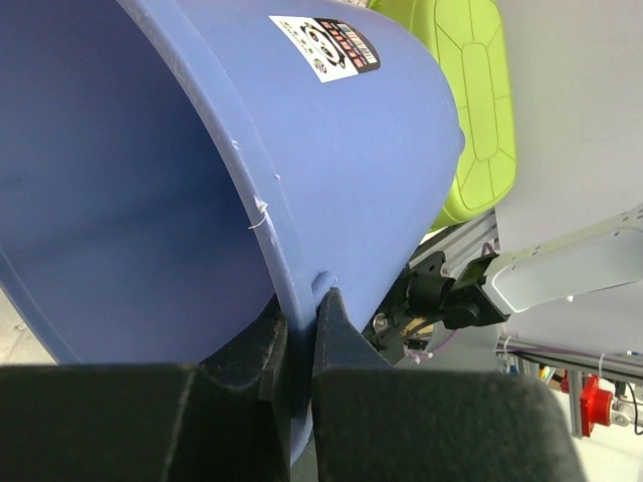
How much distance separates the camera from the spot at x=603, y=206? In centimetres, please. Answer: 64.7 cm.
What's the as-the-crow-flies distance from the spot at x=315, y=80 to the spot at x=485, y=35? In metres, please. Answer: 0.539 m.
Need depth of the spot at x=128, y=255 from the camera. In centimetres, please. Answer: 21.7 cm.
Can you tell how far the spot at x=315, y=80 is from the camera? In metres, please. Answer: 0.137 m.
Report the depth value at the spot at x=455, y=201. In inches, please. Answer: 20.9 in.
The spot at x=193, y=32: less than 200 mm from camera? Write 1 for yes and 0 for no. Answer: 1
